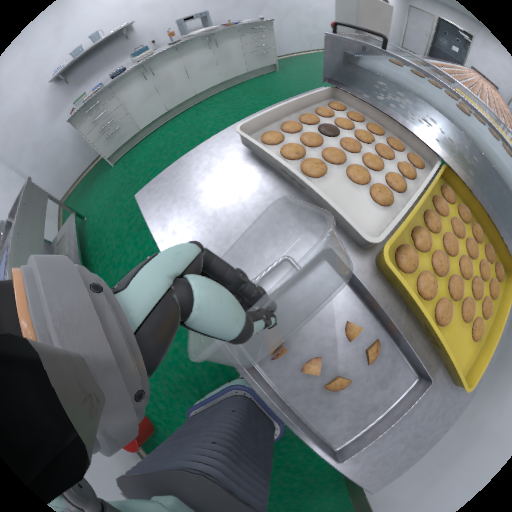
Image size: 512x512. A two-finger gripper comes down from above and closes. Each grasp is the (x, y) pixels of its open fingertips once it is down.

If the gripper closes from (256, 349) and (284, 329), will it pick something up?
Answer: No

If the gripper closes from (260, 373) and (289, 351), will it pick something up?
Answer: No

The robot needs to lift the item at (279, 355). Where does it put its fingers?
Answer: [[264, 363], [294, 341]]

